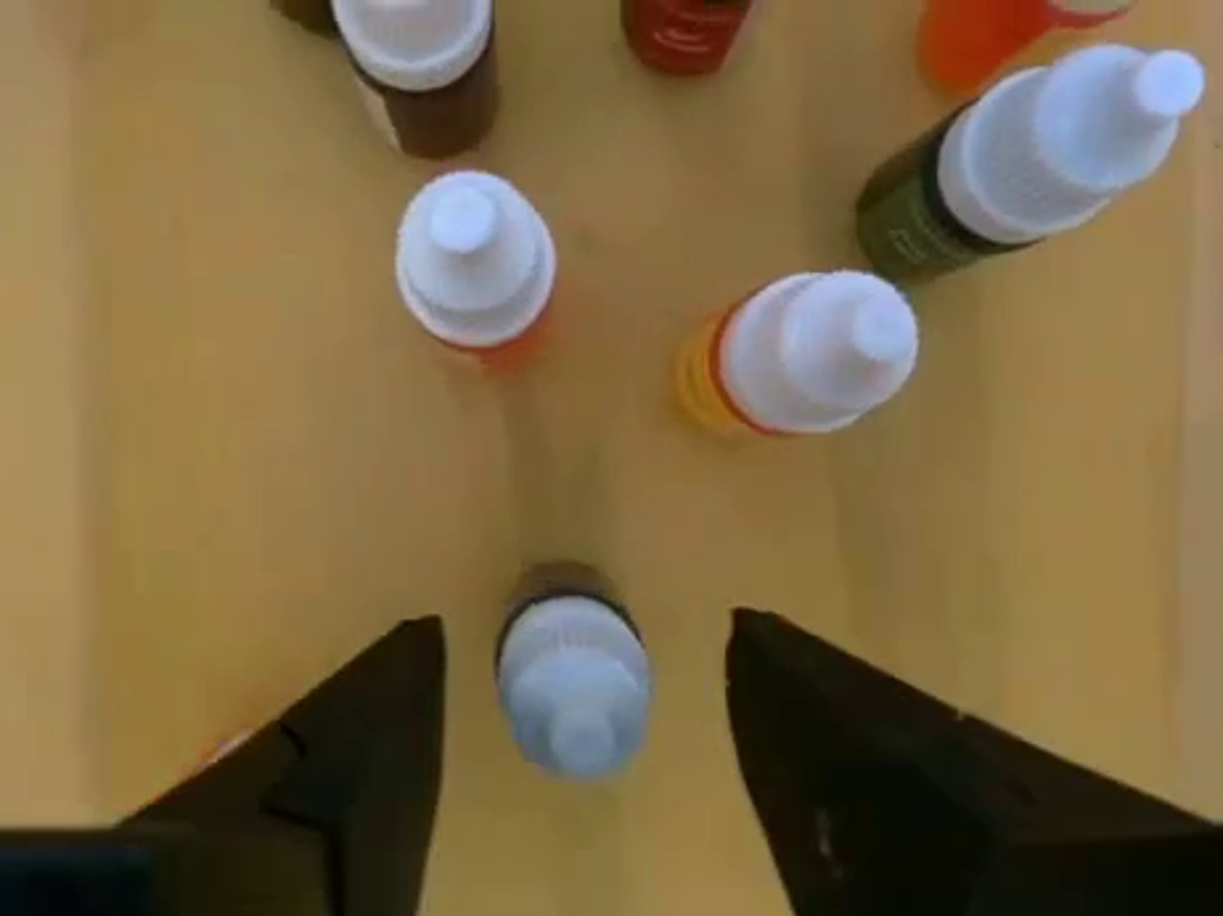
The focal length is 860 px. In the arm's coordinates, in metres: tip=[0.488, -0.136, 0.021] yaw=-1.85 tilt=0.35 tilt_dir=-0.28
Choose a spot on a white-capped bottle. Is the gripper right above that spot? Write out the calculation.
White-capped bottle: pixel (570, 681)
Going straight down, the gripper lands at: (578, 634)
Offset right in the image: about -0.003 m
Offset up in the image: about 0.000 m
Image right, in the arm's axes = (cos(yaw), sin(yaw)) = (cos(-1.85), sin(-1.85)) = (-0.276, -0.961)
Image up, in the arm's axes = (-sin(yaw), cos(yaw)) = (0.961, -0.276)
Move = offset right * image right + offset up * image up = -0.003 * (-0.276, -0.961) + 0.000 * (0.961, -0.276) = (0.001, 0.003) m
New position = tip + move = (0.488, -0.136) + (0.001, 0.003) = (0.489, -0.133) m
Length of the move = sqrt(0.001^2 + 0.003^2) = 0.003 m
Lined up (within 0.02 m)? 0.003 < 0.02, so yes
